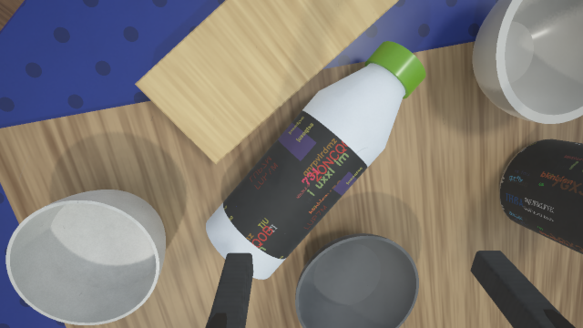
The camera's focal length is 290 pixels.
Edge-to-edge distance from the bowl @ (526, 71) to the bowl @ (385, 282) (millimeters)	98
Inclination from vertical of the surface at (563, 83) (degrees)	26
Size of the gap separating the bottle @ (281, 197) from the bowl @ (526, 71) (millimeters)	32
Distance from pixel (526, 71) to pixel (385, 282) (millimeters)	170
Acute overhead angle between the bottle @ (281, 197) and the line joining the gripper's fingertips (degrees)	48
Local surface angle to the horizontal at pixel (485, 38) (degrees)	75
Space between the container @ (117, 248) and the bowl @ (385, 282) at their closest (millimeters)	80
